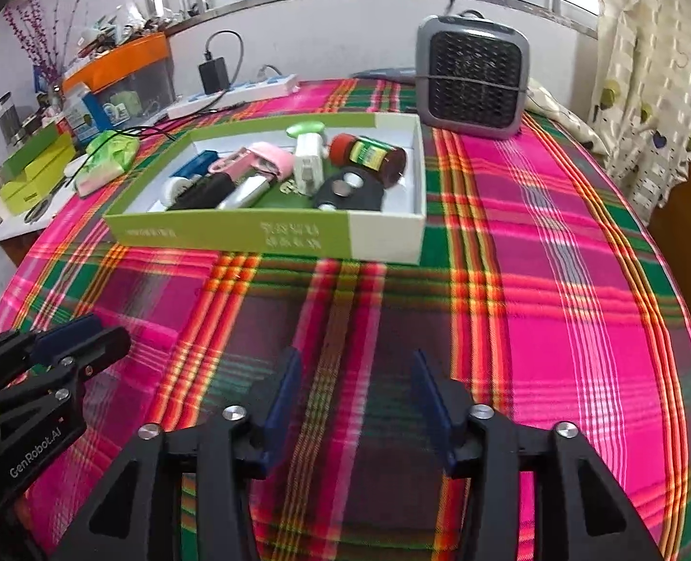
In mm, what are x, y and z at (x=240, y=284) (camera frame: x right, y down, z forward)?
(-62, 2, 167)

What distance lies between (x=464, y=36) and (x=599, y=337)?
0.273 m

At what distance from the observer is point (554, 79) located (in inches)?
17.61

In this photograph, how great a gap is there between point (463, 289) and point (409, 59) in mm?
612

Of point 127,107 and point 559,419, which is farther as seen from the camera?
point 127,107

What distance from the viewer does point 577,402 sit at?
0.103m

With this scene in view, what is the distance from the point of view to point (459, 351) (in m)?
0.130

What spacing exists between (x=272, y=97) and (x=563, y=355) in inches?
19.84

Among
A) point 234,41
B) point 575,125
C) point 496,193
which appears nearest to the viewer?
point 496,193

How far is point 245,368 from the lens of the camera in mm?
134

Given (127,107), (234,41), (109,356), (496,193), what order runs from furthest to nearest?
(234,41) > (127,107) > (496,193) > (109,356)

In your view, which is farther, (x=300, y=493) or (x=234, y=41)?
(x=234, y=41)

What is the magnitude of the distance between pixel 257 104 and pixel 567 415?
1.708 feet

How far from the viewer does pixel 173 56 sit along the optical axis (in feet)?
1.674

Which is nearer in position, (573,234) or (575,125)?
(573,234)

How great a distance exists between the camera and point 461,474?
0.062m

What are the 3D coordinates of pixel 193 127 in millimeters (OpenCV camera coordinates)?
(-240, -239, 378)

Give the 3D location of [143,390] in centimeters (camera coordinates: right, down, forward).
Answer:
(-11.0, 5.9, 12.6)

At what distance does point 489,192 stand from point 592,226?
0.312ft

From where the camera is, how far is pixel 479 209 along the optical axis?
0.632 ft

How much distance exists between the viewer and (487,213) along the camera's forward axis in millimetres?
190

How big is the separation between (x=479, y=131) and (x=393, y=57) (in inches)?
16.46

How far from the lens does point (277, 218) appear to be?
0.153 m
